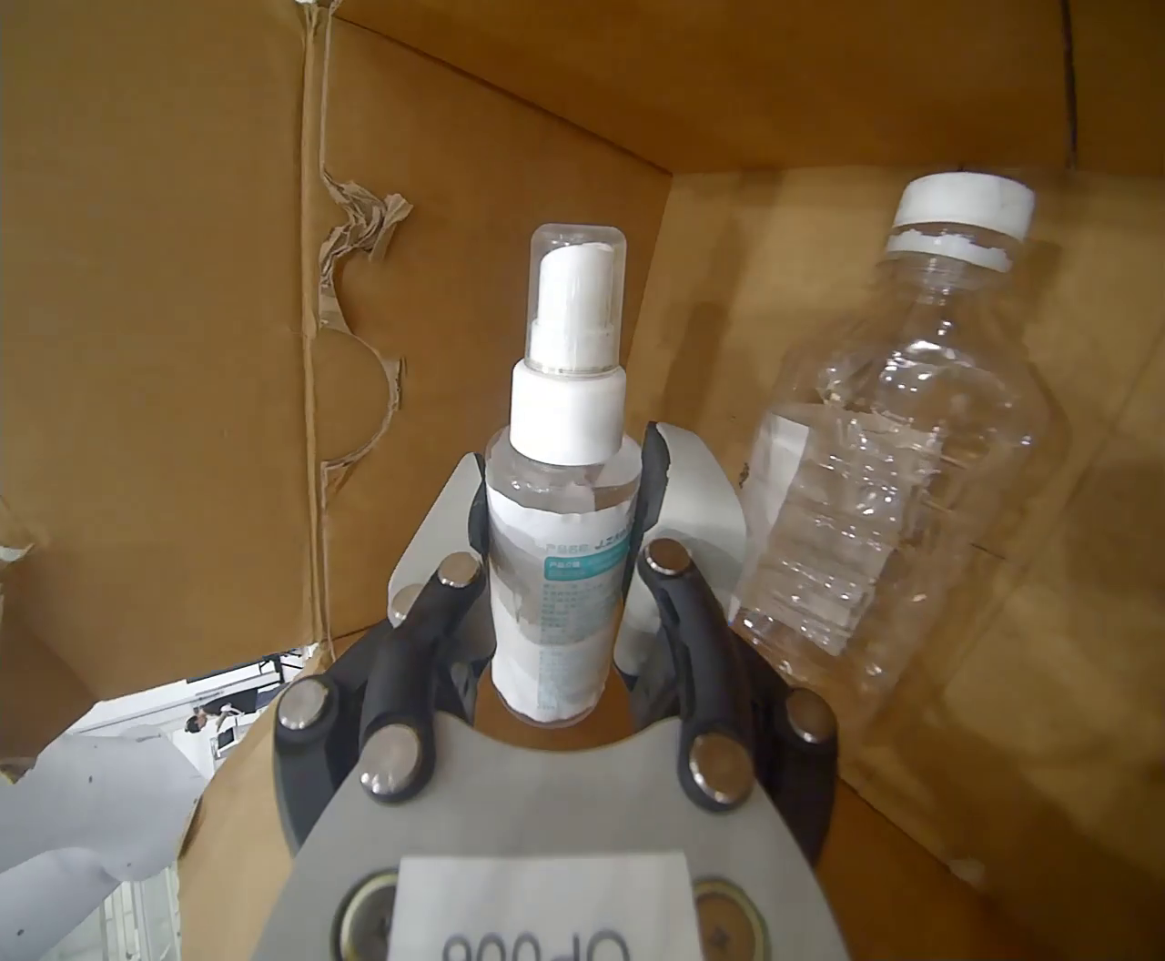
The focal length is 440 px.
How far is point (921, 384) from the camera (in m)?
0.105
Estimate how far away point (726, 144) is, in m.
0.150
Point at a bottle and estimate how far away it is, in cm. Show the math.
Location: (564, 469)
Edges: (485, 471), (638, 478)
Apparent span = √((638 - 485)² + (478 - 471)²) = 153 px
Actual span ≈ 3.4 cm
Distance from the camera = focal length × actual span / apparent span = 440 × 3.4 / 153 = 9.8 cm
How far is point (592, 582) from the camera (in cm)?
10.0
